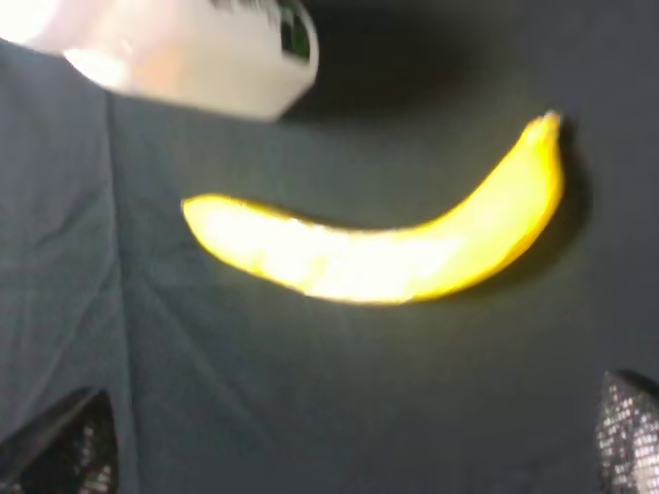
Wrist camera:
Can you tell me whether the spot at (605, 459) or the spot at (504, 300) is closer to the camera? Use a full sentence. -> In this photo, of the spot at (605, 459) and the spot at (504, 300), the one closer to the camera is the spot at (605, 459).
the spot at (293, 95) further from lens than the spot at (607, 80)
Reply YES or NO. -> YES.
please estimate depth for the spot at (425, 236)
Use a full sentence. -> The spot at (425, 236) has a depth from the camera of 27.2 cm.
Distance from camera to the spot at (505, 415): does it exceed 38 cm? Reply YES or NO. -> NO.
